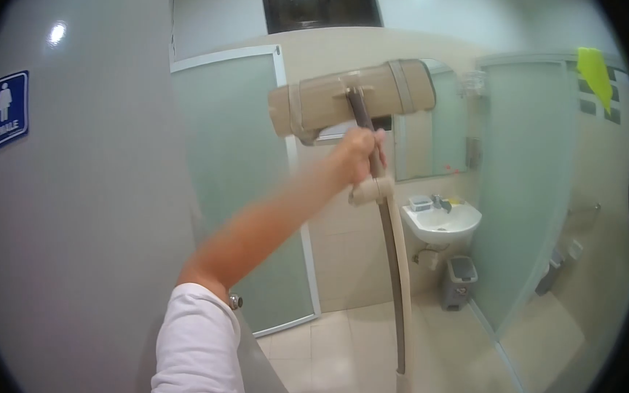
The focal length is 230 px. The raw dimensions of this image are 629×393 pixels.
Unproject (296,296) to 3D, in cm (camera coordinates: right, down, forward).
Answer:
(-11.6, 69.1, 144.5)

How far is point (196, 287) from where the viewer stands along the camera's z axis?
0.212 m

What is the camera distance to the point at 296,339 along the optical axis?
1471mm

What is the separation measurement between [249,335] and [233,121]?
90.6 centimetres

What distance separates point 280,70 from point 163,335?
111.2cm

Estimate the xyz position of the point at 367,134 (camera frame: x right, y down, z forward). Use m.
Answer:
(0.074, -0.085, 0.295)

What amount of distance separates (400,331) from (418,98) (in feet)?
1.364

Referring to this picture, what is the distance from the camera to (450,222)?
4.043ft

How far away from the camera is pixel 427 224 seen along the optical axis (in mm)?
1226

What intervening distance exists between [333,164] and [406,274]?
0.656 feet

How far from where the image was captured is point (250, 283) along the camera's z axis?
1.218 metres

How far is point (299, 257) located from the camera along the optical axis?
1328 millimetres

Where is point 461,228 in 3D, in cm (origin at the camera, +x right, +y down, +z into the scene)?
(93.1, 20.1, 118.8)

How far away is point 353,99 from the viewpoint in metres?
0.357

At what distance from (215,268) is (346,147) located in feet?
0.730

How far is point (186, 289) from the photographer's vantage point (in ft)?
0.677

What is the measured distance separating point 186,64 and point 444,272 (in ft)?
6.903

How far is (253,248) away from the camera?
24.9 centimetres
